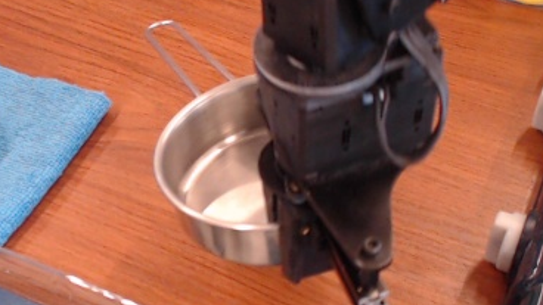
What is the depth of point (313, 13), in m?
0.24
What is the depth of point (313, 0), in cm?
23.5
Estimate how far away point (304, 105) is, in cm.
26.1
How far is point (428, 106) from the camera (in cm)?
27.8
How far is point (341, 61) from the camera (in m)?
0.25
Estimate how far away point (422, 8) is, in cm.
25.0
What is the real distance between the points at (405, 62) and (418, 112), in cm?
2.5
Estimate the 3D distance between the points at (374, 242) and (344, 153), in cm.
3.0
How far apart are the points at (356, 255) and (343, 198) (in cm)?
2.2
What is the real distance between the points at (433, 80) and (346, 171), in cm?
4.1
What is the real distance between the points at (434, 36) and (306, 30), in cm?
4.4
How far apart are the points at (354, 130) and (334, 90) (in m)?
0.03
